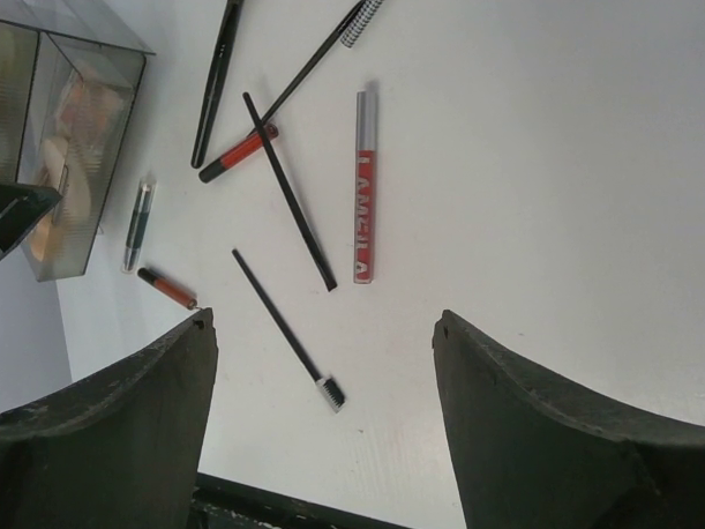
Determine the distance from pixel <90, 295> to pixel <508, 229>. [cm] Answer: 60.3
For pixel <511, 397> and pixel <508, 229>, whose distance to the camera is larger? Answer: pixel <508, 229>
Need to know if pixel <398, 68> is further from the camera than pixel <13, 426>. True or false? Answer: True.
